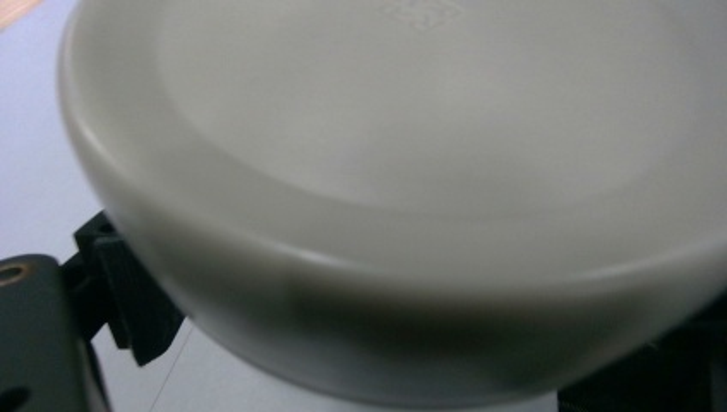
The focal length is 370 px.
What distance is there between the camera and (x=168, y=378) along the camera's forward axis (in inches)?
7.59

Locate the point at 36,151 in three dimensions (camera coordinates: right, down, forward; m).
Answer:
(-0.240, -0.040, 0.271)

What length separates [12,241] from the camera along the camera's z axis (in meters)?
0.23

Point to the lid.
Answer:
(412, 172)

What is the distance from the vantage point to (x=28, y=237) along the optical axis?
0.761 ft

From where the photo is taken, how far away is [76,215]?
0.24 meters

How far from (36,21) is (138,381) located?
38.9cm

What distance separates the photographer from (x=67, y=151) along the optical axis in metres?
0.27

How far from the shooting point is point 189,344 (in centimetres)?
20.3

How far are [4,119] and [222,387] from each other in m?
0.28

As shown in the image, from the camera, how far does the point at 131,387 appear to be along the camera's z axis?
19.0cm

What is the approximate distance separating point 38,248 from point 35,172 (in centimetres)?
6.6

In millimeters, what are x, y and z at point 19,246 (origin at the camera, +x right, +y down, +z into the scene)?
(-213, 25, 229)

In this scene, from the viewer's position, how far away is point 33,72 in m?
0.32
